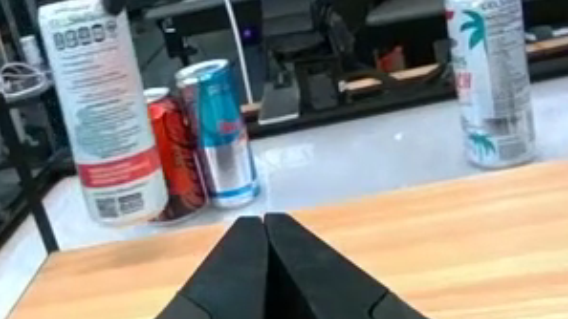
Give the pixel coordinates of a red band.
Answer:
(123,174)

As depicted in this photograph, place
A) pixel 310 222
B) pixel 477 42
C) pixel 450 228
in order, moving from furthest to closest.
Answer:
1. pixel 477 42
2. pixel 310 222
3. pixel 450 228

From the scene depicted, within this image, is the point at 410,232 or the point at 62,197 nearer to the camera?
the point at 410,232

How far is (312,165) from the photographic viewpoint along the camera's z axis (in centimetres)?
65.5

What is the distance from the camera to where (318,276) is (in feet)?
0.267

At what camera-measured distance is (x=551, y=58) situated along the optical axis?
79.5 centimetres

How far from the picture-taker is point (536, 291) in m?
0.311

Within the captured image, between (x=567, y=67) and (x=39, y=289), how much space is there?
629mm

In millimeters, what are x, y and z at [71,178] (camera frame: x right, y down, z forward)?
(-277, 25, 775)

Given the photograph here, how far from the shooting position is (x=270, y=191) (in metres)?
0.613

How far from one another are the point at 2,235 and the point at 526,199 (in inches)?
19.99

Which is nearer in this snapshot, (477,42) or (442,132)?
(477,42)

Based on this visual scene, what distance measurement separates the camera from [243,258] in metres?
0.086

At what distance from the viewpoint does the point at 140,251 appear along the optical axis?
438 millimetres

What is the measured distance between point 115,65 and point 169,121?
0.167 metres

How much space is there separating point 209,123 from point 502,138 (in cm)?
24.8

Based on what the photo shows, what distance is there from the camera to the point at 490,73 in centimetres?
52.5

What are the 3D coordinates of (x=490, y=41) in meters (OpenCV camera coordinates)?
(0.161, -0.095, 0.516)
